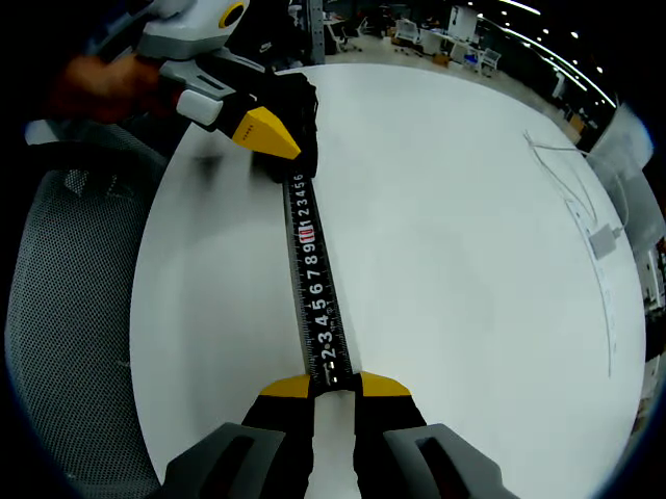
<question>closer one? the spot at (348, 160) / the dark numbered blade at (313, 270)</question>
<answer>dark numbered blade at (313, 270)</answer>
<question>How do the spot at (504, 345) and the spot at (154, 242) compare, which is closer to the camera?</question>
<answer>spot at (504, 345)</answer>
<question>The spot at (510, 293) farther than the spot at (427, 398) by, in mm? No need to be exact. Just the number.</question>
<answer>21</answer>
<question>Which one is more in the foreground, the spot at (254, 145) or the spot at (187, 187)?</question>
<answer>spot at (254, 145)</answer>
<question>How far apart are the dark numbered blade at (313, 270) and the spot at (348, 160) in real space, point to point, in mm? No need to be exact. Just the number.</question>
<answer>113</answer>
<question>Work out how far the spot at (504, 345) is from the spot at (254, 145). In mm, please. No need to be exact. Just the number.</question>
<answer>235</answer>
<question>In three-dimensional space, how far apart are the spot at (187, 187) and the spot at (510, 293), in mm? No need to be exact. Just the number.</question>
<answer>312</answer>
